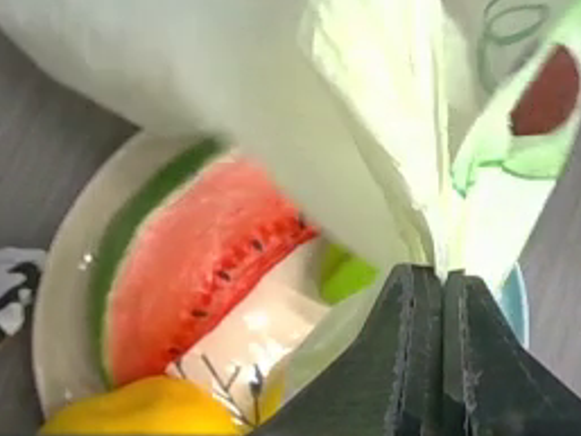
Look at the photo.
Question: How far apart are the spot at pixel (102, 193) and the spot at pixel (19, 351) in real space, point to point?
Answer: ~2.8 inches

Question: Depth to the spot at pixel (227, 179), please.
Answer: ~14.0 inches

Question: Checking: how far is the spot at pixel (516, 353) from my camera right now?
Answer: ~4.0 inches

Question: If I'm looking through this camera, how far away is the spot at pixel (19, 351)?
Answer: ~14.9 inches

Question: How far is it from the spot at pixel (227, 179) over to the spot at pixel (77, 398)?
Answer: ~4.0 inches

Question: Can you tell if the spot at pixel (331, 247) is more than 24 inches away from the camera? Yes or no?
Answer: no

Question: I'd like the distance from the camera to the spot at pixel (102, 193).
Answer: ~14.9 inches

